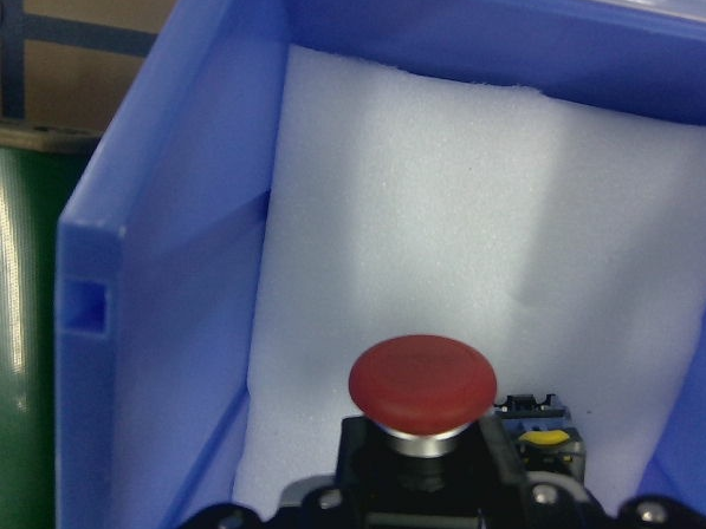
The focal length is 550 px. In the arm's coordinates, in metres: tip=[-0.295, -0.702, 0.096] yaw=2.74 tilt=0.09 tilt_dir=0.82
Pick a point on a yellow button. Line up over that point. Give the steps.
Yellow button: at (556, 436)
Where the gripper would land: (421, 450)
Offset right in the image ≈ 0.048 m
Offset up in the image ≈ -0.012 m (measured parallel to the ground, though from here the point appears above the landing spot)
Image right, in the arm's axes = (cos(yaw), sin(yaw)) = (cos(2.74), sin(2.74)) = (-0.920, 0.391)
Image up, in the arm's axes = (-sin(yaw), cos(yaw)) = (-0.391, -0.920)
Move = offset right * image right + offset up * image up = 0.048 * (-0.920, 0.391) + (-0.012) * (-0.391, -0.920) = (-0.039, 0.030) m
Target = tip + move = (-0.295, -0.702) + (-0.039, 0.030) = (-0.334, -0.672) m
Length of the move = sqrt((-0.039)^2 + 0.030^2) = 0.049 m
Lined up before the move (within 0.02 m)? 0.049 >= 0.02, so no
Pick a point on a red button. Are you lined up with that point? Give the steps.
Red button: at (421, 385)
Where the gripper would land: (421, 450)
Offset right in the image ≈ -0.001 m
Offset up in the image ≈ 0.022 m
Image right, in the arm's axes = (cos(yaw), sin(yaw)) = (cos(2.74), sin(2.74)) = (-0.920, 0.391)
Image up, in the arm's axes = (-sin(yaw), cos(yaw)) = (-0.391, -0.920)
Move = offset right * image right + offset up * image up = -0.001 * (-0.920, 0.391) + 0.022 * (-0.391, -0.920) = (-0.008, -0.021) m
Target = tip + move = (-0.295, -0.702) + (-0.008, -0.021) = (-0.303, -0.723) m
Length of the move = sqrt((-0.008)^2 + (-0.021)^2) = 0.022 m
Lined up (within 0.02 m)? 0.022 >= 0.02, so no
